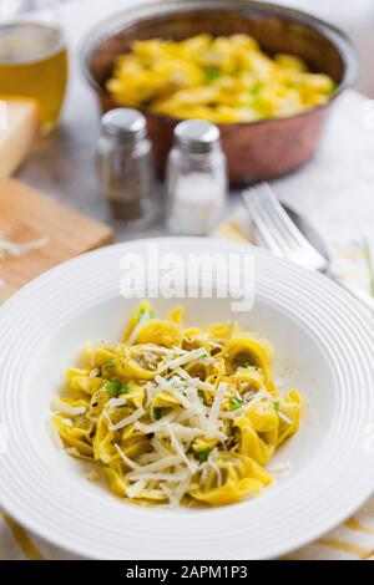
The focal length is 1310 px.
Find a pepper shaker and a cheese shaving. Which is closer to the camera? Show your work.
Pepper shaker: pixel (127, 167), depth: about 104.1 cm
Cheese shaving: pixel (127, 420), depth: about 81.6 cm
Comparison: 81.6 < 104.1
Answer: cheese shaving
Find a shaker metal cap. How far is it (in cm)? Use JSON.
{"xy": [197, 135], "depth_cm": 99.2}
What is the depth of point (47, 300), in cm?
90.3
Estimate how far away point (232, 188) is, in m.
1.099
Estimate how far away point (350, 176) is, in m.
1.114
